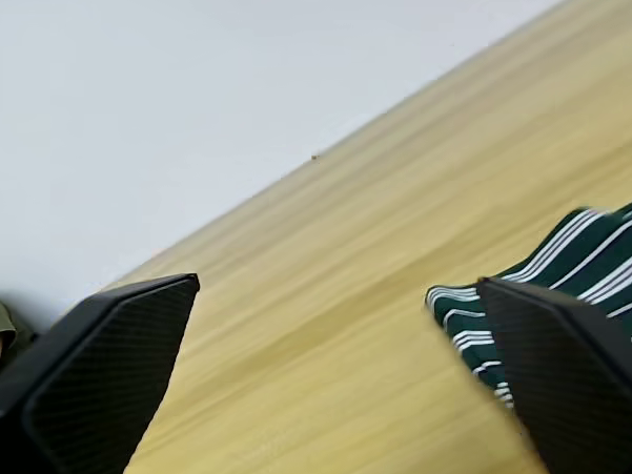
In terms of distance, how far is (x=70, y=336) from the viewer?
0.184 feet

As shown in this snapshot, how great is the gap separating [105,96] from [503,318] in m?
0.70

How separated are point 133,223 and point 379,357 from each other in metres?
0.64

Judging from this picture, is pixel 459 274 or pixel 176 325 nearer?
pixel 176 325

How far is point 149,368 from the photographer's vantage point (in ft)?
0.24

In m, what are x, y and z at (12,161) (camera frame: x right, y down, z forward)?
(-0.559, -0.139, 0.603)

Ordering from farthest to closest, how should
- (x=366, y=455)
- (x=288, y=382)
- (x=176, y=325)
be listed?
(x=288, y=382) → (x=366, y=455) → (x=176, y=325)

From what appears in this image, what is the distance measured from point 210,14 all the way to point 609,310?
64.5 centimetres

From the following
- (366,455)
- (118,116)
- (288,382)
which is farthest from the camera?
(118,116)

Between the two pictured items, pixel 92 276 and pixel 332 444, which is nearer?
pixel 332 444

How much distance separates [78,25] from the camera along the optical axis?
537mm

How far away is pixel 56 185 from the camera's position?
627 millimetres

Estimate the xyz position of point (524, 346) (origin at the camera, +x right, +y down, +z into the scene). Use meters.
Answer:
(0.047, 0.024, 0.069)

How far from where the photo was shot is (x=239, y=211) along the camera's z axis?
2.216 feet

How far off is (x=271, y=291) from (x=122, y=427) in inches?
10.95

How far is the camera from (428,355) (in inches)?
7.39

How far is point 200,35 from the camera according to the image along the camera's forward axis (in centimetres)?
55.5

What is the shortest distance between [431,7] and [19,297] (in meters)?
1.03

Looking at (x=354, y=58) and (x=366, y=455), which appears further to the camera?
(x=354, y=58)

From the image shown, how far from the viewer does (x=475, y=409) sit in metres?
0.15

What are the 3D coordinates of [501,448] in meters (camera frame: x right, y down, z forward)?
(0.081, 0.093, 0.134)

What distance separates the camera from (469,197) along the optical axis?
0.973ft

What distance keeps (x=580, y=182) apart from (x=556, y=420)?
252 mm
